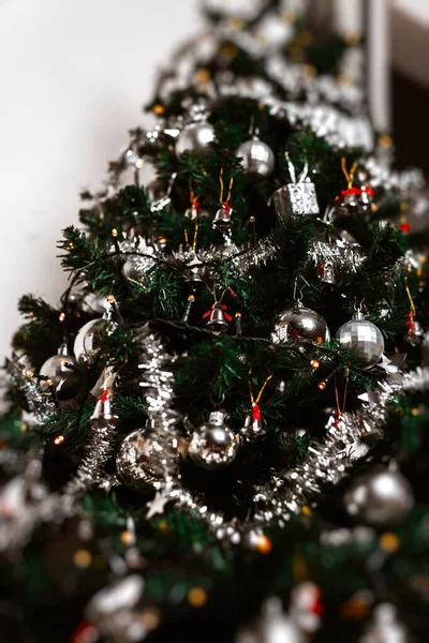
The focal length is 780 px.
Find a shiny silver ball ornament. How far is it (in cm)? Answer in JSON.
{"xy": [379, 497], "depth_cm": 61.2}
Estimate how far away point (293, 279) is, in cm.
83.9
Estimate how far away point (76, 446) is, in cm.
82.7
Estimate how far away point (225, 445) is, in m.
0.75
